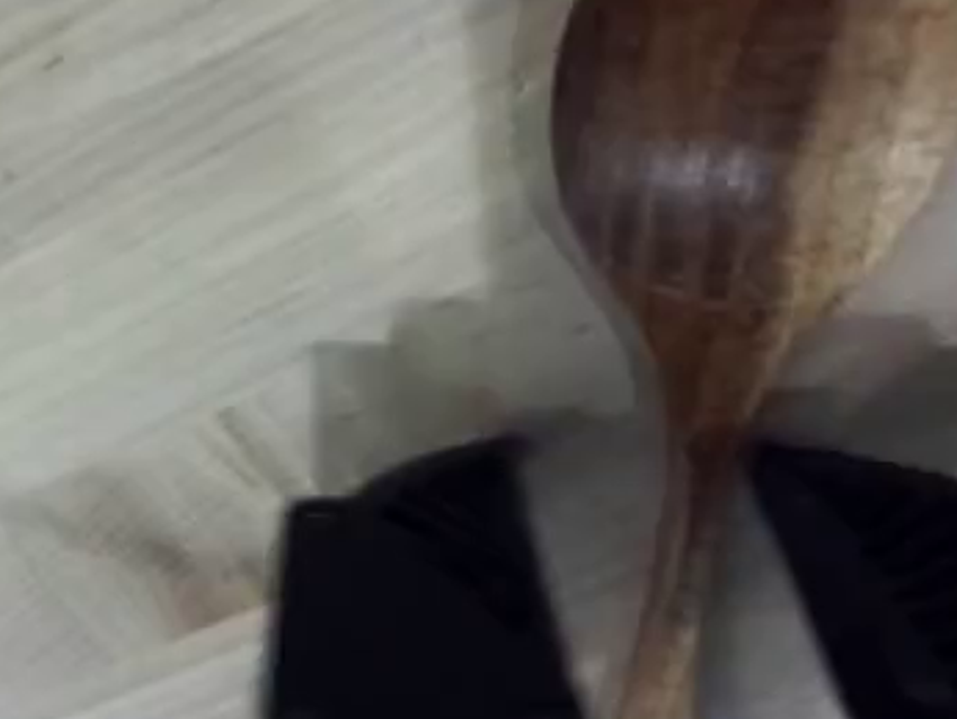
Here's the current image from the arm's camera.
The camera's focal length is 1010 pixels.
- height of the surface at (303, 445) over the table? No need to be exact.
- The surface at (303, 445) is 0 mm above the table.
